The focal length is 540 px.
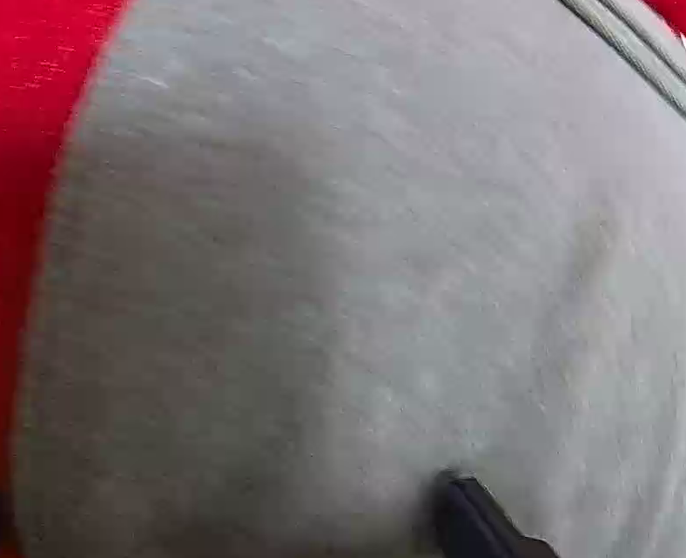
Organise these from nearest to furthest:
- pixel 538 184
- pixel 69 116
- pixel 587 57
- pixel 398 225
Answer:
1. pixel 69 116
2. pixel 398 225
3. pixel 538 184
4. pixel 587 57

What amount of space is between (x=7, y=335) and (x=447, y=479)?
0.094 m

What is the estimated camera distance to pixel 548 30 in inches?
6.66

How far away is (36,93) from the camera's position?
92 millimetres

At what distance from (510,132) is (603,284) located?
0.048 m

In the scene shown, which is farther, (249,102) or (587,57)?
(587,57)

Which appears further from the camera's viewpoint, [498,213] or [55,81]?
[498,213]

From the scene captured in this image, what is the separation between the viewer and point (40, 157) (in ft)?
0.295

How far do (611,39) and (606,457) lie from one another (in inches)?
7.22

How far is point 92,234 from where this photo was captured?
91 mm

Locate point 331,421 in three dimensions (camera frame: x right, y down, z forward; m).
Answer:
(-0.002, 0.027, 0.099)

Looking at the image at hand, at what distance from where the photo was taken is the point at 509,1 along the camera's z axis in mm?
165

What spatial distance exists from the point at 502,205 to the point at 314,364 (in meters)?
0.064

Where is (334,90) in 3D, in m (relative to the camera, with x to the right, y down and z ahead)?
(0.000, -0.043, 0.117)

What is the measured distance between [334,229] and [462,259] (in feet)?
0.104

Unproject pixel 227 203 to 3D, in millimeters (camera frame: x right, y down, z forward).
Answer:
(-22, -15, 100)

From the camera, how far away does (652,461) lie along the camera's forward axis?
0.447ft

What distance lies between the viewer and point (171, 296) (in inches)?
3.69

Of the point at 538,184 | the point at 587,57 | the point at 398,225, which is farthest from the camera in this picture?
the point at 587,57

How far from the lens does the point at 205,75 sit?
0.105m

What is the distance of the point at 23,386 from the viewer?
8.3 centimetres

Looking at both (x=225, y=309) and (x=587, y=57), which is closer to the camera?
(x=225, y=309)

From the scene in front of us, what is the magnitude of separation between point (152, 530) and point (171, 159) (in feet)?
0.234
